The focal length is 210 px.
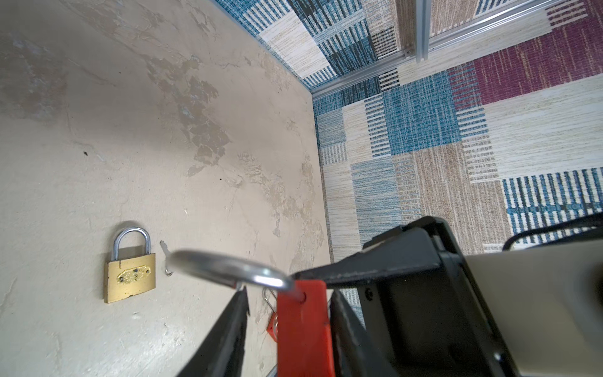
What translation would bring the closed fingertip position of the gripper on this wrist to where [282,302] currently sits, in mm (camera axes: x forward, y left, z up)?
(-7, 2, 5)

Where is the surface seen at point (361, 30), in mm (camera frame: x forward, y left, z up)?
(604, -205, 407)

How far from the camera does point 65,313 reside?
203 millimetres

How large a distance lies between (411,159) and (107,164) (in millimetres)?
758

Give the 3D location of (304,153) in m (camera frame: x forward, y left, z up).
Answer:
(0.703, -0.050, 0.091)

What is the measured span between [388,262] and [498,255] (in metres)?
0.061

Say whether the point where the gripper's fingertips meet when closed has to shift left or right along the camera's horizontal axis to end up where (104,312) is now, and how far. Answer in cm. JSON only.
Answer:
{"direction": "left", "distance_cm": 19.8}

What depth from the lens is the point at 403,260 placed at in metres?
0.110

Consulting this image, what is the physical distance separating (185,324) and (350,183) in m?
0.655

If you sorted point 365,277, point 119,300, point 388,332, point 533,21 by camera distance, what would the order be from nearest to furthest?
point 365,277, point 388,332, point 119,300, point 533,21

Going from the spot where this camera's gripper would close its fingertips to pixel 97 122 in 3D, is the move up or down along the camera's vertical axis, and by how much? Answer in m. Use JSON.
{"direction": "up", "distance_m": 0.115}

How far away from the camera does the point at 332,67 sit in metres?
0.749

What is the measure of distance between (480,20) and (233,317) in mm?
888

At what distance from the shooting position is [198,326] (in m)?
0.312

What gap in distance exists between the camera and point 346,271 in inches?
4.13

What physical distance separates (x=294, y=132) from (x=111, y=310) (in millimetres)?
555

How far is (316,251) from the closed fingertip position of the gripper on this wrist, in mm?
605

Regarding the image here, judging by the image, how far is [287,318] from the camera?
84mm

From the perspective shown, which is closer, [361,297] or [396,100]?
[361,297]

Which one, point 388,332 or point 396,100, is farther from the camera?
point 396,100

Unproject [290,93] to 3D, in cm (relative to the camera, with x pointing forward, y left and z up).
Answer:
(67.4, -0.2, 26.6)

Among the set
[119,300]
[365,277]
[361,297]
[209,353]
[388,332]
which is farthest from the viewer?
[119,300]

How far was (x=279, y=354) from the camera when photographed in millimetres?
79

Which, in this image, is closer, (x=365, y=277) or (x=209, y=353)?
(x=209, y=353)

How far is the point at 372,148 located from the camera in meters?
0.762

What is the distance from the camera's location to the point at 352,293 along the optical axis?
76.2 cm

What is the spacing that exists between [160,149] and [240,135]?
0.570 ft
